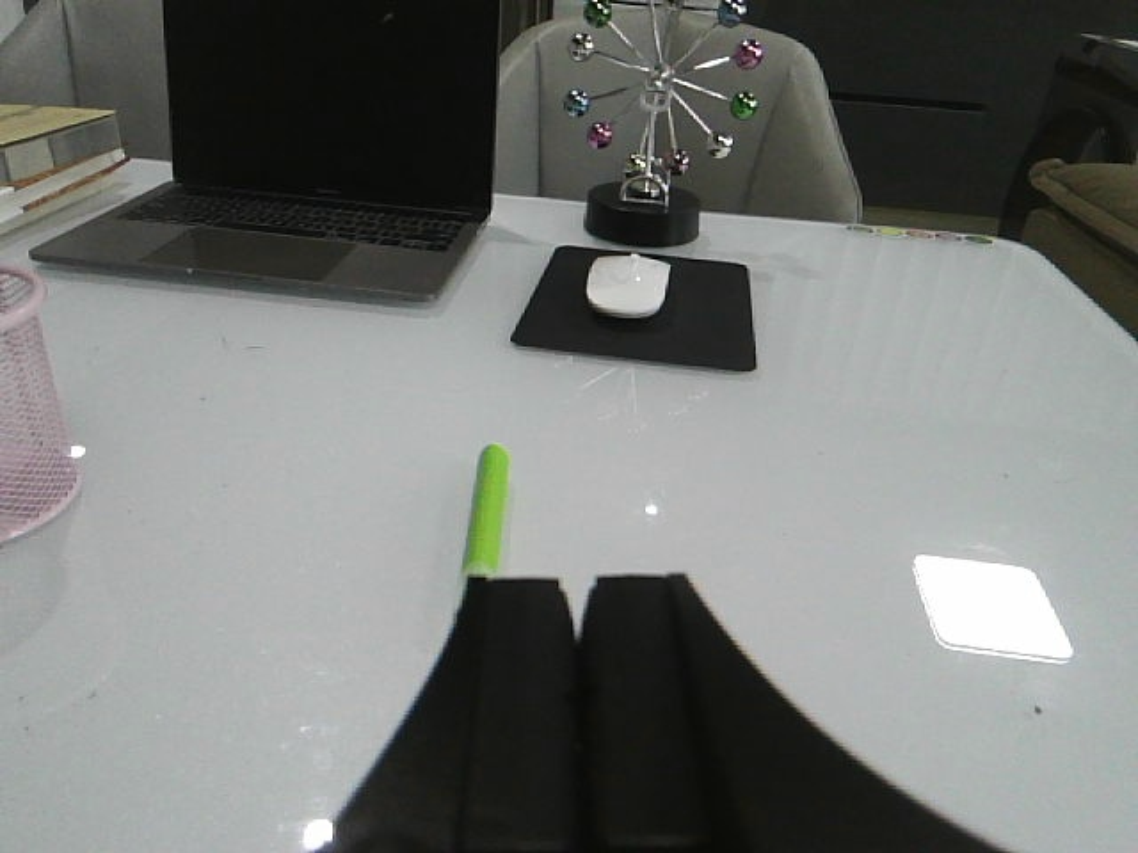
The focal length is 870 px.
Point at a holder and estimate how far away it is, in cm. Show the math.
Pixel: (31, 406)
Endpoints: (40, 281), (40, 526)
Apparent size = 526 - 281 = 245 px
Physical size: about 10.6 cm
Depth = focal length * physical size / apparent size = 870 * 10.6 / 245 = 37.6 cm
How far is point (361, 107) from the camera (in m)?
0.781
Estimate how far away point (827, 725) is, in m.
0.320
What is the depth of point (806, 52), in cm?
97.9
